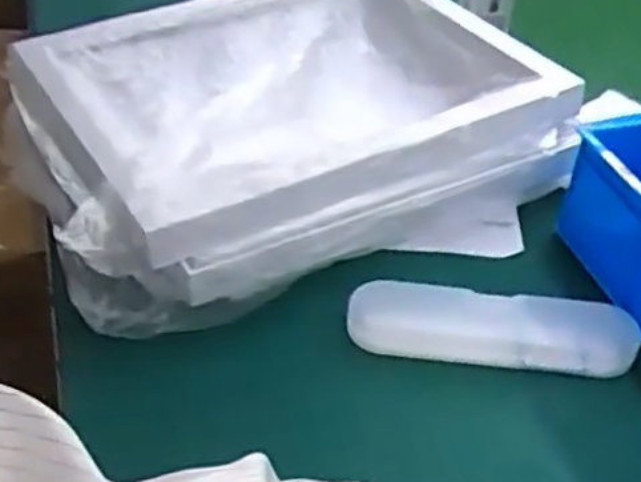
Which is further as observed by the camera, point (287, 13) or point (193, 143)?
point (287, 13)

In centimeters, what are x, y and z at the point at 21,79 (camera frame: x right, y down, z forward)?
(-22.0, -11.9, 66.5)

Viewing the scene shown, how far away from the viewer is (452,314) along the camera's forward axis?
53.1 centimetres

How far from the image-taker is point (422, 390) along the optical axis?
54.5 cm

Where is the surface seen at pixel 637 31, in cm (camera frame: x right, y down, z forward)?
(53.3, -35.2, 147.5)

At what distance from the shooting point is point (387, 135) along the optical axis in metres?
0.553

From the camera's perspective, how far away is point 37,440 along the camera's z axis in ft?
0.819

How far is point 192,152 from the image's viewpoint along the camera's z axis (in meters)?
0.559

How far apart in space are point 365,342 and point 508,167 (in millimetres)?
158

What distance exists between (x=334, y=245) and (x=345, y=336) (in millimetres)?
57

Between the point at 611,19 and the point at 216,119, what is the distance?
3.502 feet

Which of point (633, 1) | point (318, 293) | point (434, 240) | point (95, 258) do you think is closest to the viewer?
point (95, 258)

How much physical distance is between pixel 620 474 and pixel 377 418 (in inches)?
5.96

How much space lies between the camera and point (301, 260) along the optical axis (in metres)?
0.541

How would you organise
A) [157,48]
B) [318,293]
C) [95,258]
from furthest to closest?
1. [157,48]
2. [318,293]
3. [95,258]

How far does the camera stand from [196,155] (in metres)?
0.555

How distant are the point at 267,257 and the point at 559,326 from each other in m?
0.179

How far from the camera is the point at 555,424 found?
53.1cm

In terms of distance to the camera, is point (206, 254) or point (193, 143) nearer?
point (206, 254)

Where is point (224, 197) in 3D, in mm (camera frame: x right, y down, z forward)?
(-55, -25, 508)

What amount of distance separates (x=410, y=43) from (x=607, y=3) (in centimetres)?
83.2

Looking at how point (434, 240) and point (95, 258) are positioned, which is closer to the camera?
point (95, 258)

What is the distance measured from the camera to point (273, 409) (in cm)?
56.3
